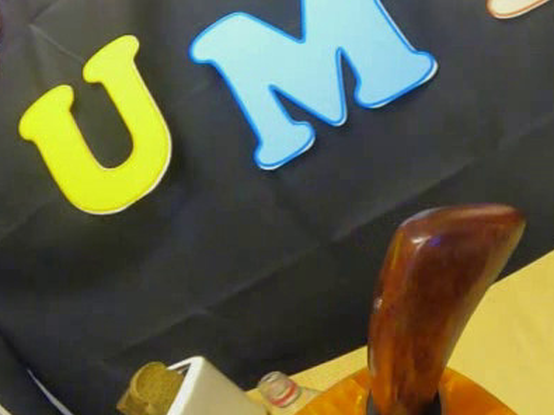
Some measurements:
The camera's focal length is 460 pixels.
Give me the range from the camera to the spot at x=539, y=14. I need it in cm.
55.9 cm.
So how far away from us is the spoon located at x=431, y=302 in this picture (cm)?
8.9 cm.
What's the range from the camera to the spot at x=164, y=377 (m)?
0.572 m.
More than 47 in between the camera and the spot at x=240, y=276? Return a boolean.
False
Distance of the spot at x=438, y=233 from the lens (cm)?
8.5 cm.
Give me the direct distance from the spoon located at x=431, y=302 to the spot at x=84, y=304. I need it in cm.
101.3 cm.
